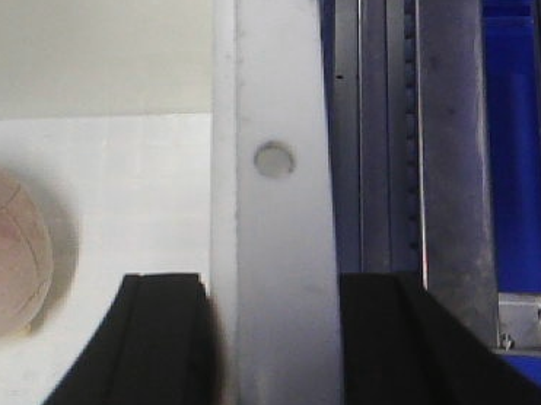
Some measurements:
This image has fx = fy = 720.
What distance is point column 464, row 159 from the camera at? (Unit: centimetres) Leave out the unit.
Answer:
37.4
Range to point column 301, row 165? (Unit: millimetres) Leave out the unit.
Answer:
94
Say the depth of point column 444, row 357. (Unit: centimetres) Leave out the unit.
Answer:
8.9
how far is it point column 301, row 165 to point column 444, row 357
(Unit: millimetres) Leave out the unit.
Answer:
29
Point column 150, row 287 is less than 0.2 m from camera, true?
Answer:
Yes.
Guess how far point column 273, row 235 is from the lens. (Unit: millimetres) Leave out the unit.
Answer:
92
